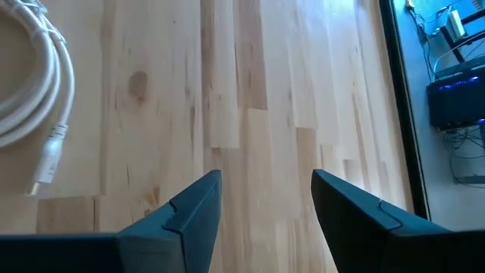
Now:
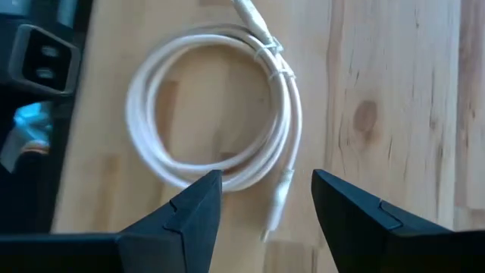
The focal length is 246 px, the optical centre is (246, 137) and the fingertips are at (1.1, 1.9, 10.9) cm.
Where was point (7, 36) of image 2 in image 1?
out of view
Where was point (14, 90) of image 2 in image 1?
out of view
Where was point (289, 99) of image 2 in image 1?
[57, 59]
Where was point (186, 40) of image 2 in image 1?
out of view
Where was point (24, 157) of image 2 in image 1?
out of view
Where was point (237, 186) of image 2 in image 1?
out of view
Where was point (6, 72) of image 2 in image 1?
out of view
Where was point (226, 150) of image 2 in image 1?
out of view
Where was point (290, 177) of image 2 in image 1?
[64, 132]
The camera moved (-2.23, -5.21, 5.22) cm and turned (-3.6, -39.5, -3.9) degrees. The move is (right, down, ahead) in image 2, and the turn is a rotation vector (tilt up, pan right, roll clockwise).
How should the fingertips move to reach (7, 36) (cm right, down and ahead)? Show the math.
In image 1: out of view, so can't triangulate
Depth: about 17.6 cm
Right of the camera: about -17.3 cm
Down from the camera: about -7.3 cm
Offset = (right, down, depth) - fingertips = (-17.3, -7.3, 17.6) - (1.1, 1.9, 10.9) = (-18.4, -9.2, 6.7) cm
Between the fingers? no
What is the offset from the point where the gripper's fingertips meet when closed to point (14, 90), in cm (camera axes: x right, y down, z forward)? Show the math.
In image 1: out of view, so can't triangulate
Depth: about 18.4 cm
Right of the camera: about -17.7 cm
Down from the camera: about -3.5 cm
Offset = (right, down, depth) - fingertips = (-17.7, -3.5, 18.4) - (1.1, 1.9, 10.9) = (-18.8, -5.4, 7.5) cm
Between the fingers? no
